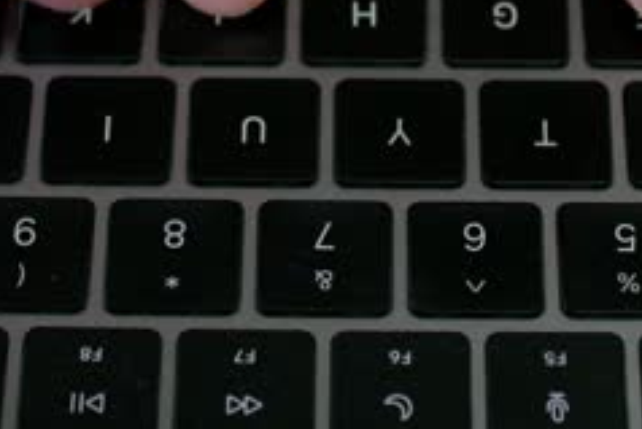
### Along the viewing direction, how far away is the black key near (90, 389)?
268 millimetres.

